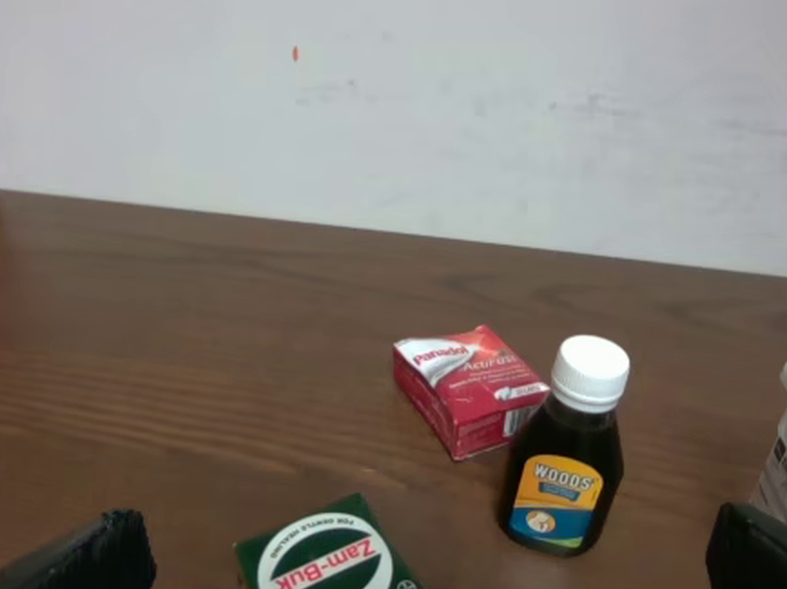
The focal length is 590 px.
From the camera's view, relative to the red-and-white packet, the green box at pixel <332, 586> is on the left.
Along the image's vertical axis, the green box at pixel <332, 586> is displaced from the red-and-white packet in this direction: down.
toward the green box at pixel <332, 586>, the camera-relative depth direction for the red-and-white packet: closer
